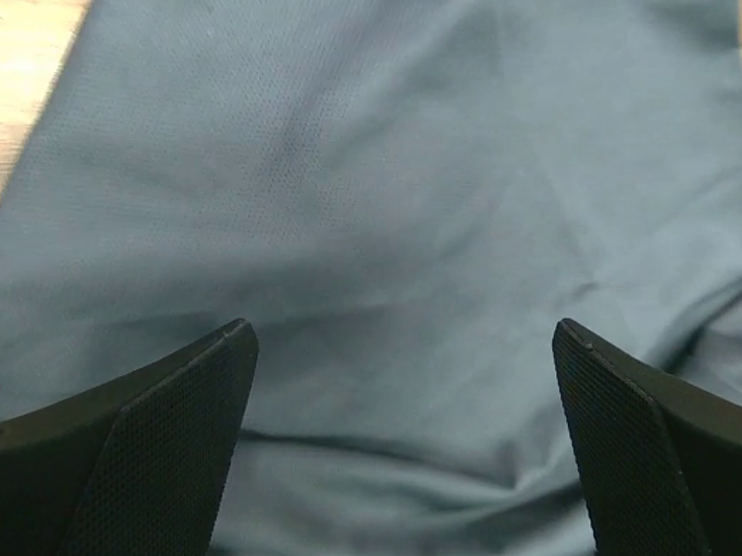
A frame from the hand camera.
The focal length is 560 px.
the grey cloth near x=407, y=143 separation from fingertips: 69 millimeters.
